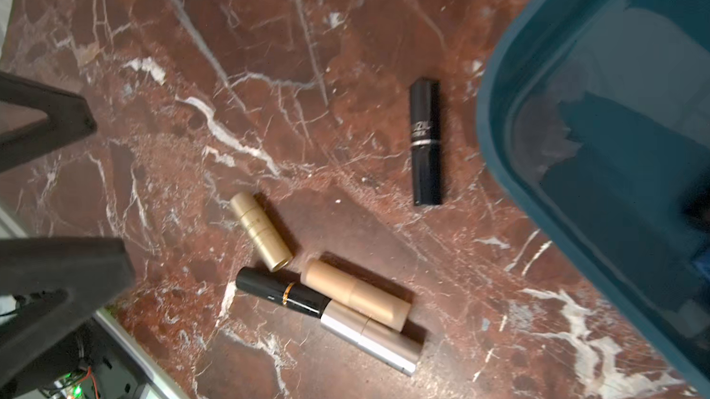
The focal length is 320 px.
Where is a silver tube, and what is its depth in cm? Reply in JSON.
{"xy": [394, 349], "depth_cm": 22.2}
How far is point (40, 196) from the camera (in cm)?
36.6
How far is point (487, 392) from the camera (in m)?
0.224
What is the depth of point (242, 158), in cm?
27.3
